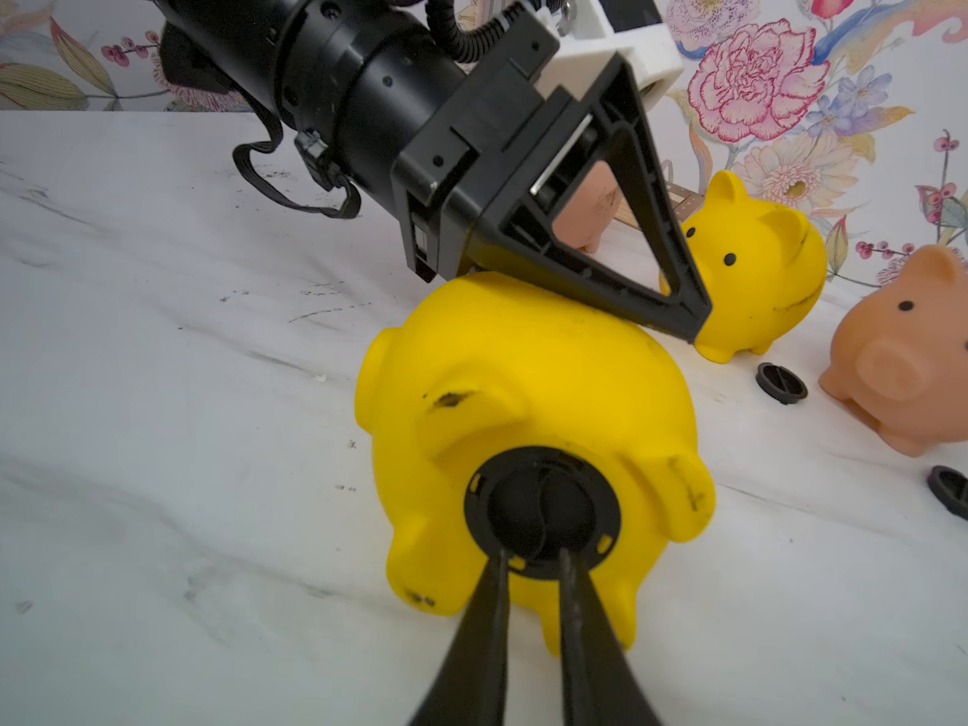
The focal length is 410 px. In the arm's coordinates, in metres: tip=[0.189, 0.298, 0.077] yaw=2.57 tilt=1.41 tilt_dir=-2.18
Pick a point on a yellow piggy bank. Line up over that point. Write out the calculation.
Yellow piggy bank: at (530, 457)
Spot straight below the gripper: (490, 685)
Gap right in the picture: about -0.004 m
Gap up in the picture: about 0.021 m
Picture right, in the arm's axes = (cos(yaw), sin(yaw)) = (cos(2.57), sin(2.57)) = (-0.841, 0.541)
Picture up, in the arm's axes = (-sin(yaw), cos(yaw)) = (-0.541, -0.841)
Move = gap right * picture right + gap up * picture up = -0.004 * (-0.841, 0.541) + 0.021 * (-0.541, -0.841) = (-0.008, -0.020) m
Goal = tip + move = (0.189, 0.298) + (-0.008, -0.020) = (0.181, 0.278) m
Length of the move = sqrt((-0.008)^2 + (-0.020)^2) = 0.022 m
Lined up already (within 0.02 m)? 0.022 >= 0.02, so no
